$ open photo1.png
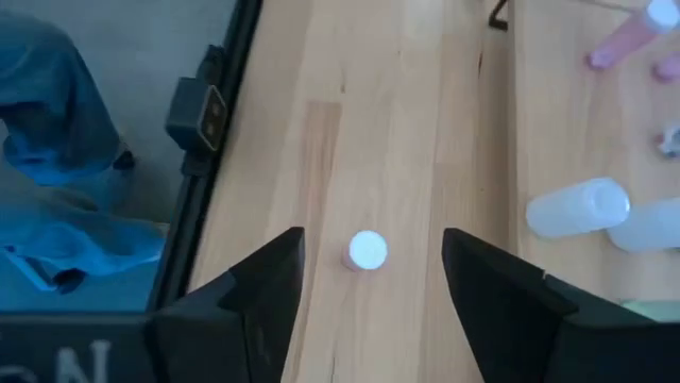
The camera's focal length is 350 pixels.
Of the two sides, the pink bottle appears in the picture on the right.
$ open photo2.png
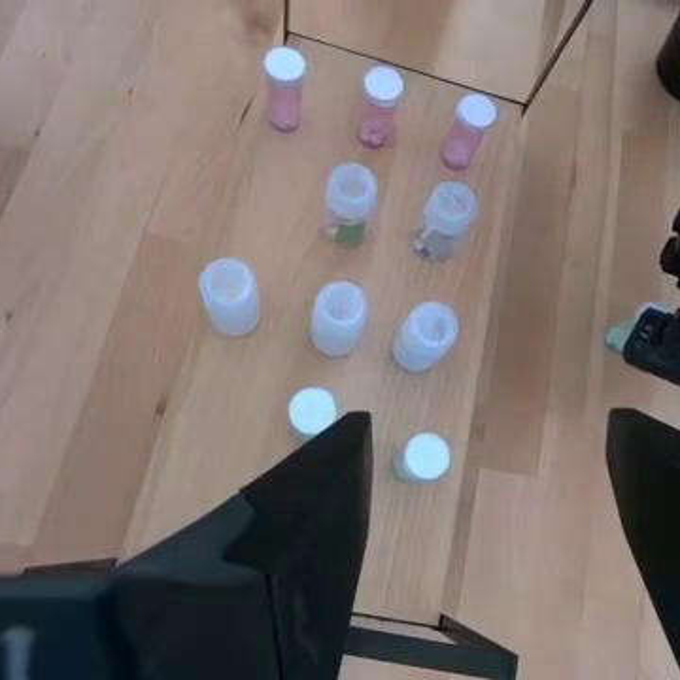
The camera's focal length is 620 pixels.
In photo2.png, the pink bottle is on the right.
